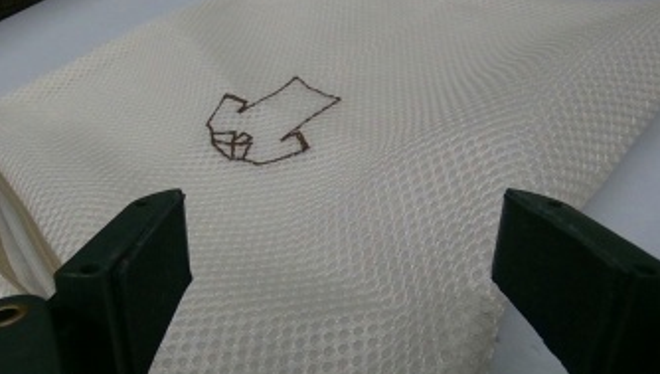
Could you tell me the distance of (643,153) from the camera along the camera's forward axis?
18.2 cm

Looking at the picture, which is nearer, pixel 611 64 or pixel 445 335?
pixel 445 335

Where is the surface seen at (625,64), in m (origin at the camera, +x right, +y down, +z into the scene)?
(0.118, -0.049, 0.179)

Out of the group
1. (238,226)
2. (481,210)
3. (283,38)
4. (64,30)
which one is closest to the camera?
(481,210)

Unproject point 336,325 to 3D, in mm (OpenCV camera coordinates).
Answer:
(2, 39, 121)

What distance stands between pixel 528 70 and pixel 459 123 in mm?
54

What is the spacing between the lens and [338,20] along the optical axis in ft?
0.897

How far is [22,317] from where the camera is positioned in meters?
0.058

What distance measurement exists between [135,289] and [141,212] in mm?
19

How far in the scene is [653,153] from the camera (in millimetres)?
182

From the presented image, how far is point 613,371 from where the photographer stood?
71 mm

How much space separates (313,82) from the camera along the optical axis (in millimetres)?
230

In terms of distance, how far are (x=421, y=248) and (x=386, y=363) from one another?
0.039 m

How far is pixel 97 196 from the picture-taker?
0.560ft

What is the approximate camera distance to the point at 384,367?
11.1 centimetres

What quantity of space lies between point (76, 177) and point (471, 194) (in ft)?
0.530

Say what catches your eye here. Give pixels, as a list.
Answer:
- mesh bag (360, 218)

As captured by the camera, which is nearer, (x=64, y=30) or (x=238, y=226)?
(x=238, y=226)
